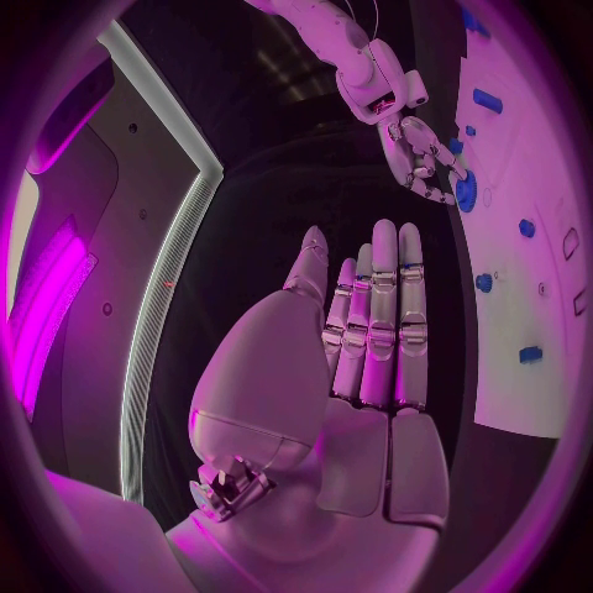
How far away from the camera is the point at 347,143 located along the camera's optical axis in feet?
2.571

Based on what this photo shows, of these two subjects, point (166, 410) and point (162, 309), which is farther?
point (162, 309)

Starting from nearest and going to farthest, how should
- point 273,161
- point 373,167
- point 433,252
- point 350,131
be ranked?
point 433,252, point 373,167, point 350,131, point 273,161

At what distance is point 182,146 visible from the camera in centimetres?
91.7

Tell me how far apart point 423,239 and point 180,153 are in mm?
1616

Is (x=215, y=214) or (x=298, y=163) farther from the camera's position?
(x=215, y=214)

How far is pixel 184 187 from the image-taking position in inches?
40.80

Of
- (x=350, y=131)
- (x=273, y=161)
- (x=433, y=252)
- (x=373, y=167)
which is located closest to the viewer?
(x=433, y=252)

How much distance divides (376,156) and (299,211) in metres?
0.466

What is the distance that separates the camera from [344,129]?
0.850 meters

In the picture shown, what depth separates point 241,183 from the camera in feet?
3.587

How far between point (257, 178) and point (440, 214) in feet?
3.465

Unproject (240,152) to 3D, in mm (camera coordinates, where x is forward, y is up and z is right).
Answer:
(1147, 974, -491)

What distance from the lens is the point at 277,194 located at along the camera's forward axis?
0.863m

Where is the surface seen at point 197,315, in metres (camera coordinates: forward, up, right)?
(0.875, -0.078, -0.597)

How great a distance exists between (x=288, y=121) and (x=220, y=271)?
0.993 meters

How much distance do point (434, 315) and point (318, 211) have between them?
559mm

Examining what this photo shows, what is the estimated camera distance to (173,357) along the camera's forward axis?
34.79 inches

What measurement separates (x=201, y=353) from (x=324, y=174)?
0.973 metres

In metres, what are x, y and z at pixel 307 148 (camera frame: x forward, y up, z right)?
(0.903, 0.759, 0.048)

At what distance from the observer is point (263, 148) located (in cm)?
113.7

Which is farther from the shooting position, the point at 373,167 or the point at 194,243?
the point at 194,243

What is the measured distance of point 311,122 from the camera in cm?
98.1
